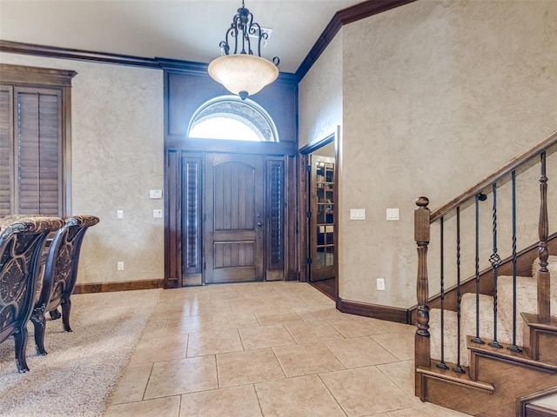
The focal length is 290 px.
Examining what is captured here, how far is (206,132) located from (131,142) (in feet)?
3.71

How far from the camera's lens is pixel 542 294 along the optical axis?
61.5 inches

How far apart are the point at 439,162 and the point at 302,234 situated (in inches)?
93.5

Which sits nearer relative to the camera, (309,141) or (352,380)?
(352,380)

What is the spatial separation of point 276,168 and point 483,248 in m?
3.03

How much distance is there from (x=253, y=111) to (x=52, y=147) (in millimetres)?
2985

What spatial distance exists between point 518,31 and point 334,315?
316cm

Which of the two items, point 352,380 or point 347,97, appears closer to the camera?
point 352,380

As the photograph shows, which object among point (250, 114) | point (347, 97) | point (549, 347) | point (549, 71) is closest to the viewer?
point (549, 347)

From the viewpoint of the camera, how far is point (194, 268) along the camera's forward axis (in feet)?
14.8

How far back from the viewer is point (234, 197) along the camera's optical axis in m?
4.64

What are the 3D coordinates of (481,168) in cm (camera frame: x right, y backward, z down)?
(187, -270, -36)

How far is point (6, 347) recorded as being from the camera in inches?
96.7

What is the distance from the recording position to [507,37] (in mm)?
2584

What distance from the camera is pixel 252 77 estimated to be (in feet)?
8.73

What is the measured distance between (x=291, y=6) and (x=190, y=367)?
3.63 m

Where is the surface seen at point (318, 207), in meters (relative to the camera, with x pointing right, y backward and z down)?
(0.67, -4.85, -0.02)

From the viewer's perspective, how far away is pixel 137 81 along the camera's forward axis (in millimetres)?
4312

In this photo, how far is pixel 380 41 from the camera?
3145mm

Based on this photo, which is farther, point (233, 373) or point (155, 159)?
point (155, 159)

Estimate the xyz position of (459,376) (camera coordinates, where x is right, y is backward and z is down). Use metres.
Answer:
(1.07, -1.72, 0.99)

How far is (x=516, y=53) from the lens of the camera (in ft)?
8.37

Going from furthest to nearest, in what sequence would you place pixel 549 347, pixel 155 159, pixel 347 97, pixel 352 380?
pixel 155 159 → pixel 347 97 → pixel 352 380 → pixel 549 347
